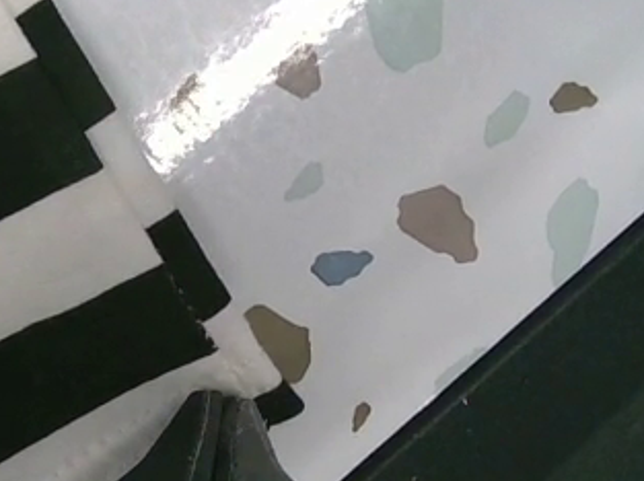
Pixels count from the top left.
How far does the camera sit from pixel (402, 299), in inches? approx. 6.3 in
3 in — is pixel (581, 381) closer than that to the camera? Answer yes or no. no
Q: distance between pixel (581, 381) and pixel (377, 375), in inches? approx. 1.9 in
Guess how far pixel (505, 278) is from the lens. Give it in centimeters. approx. 16.7 cm
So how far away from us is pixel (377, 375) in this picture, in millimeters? approx. 162 mm
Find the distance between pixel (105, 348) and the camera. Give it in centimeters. approx. 14.0 cm
